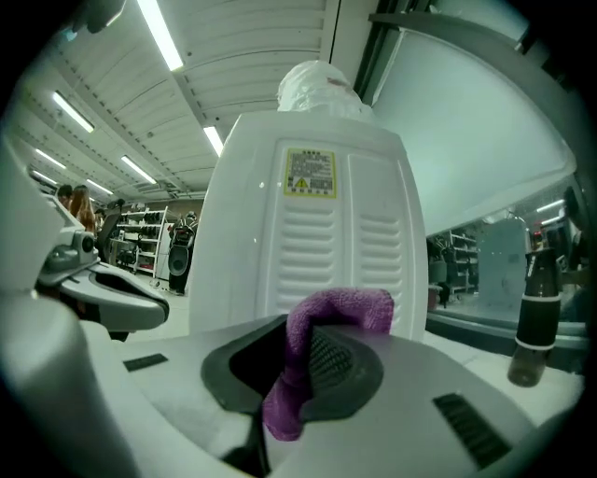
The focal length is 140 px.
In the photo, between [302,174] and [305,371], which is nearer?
[305,371]

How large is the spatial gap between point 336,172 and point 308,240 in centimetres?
8.8

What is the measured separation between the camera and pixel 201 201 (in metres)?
3.567

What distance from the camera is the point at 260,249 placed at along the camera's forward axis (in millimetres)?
131

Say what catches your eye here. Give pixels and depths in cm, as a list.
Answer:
- cloth [326,314]: 8.5 cm

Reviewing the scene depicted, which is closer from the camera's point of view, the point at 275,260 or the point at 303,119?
the point at 275,260

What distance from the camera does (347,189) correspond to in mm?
147

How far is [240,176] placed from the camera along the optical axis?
0.144 metres

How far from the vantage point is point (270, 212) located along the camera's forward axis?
0.138m

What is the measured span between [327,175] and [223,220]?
0.406 feet

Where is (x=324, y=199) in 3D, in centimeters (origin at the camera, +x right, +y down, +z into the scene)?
(2.7, -4.8, 14.3)

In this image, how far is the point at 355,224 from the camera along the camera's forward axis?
0.140 meters

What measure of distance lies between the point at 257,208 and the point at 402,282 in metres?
0.173

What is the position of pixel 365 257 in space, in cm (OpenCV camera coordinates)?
(6.8, 1.3, 13.4)

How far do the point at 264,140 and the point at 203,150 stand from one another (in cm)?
337.4

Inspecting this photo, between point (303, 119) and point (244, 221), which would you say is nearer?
point (244, 221)

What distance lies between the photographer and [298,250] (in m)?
0.133

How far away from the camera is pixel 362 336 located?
0.222ft
